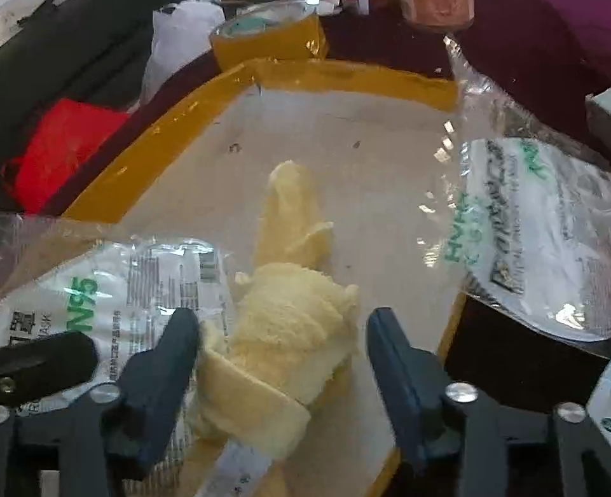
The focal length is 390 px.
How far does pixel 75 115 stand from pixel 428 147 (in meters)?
0.822

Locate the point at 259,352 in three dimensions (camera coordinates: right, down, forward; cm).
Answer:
(-1.4, 3.2, 11.7)

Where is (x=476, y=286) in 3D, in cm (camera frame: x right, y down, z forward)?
(5.4, 1.3, 11.6)

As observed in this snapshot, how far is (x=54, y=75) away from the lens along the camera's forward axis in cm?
91.3

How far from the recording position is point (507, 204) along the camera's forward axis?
13.7 cm

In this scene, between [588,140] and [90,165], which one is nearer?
[588,140]

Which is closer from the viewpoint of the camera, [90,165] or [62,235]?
[62,235]

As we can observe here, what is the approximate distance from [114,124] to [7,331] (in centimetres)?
71.4

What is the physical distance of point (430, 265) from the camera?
0.174m

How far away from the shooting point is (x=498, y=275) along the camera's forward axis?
0.388ft

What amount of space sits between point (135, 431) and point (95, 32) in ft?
4.380

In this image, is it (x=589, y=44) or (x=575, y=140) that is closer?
(x=575, y=140)

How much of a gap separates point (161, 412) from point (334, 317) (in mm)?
67

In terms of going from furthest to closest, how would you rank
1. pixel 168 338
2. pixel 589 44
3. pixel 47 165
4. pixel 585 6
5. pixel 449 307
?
pixel 47 165, pixel 585 6, pixel 589 44, pixel 449 307, pixel 168 338

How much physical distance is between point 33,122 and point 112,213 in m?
0.994

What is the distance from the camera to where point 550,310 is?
12.1cm

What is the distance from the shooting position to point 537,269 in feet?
0.415

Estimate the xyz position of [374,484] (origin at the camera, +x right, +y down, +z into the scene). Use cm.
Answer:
(2.5, 8.2, 11.7)

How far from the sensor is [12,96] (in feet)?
2.729

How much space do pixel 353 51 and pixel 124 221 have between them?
0.267m

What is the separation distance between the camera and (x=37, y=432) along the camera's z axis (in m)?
0.062

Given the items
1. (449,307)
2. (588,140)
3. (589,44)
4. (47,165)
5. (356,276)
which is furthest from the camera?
(47,165)

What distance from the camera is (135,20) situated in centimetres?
107.9
